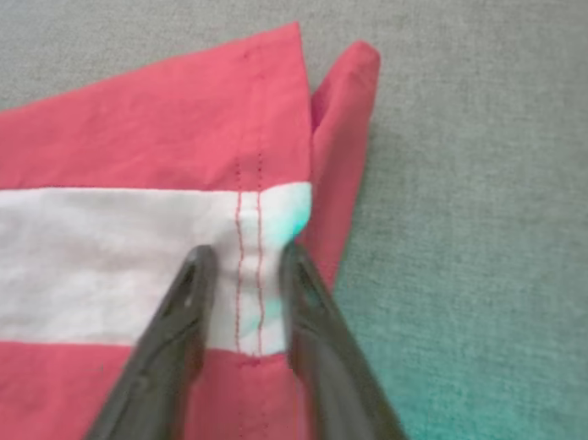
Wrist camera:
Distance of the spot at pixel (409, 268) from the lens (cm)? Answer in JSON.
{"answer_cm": 12.4}

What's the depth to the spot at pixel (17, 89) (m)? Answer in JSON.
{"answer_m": 0.199}

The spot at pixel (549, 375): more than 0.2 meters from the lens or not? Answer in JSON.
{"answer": false}

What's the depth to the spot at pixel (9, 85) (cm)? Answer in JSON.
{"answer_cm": 20.2}

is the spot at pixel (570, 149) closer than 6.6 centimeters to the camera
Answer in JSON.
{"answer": false}

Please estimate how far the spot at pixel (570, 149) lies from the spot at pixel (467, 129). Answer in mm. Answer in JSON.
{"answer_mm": 30}

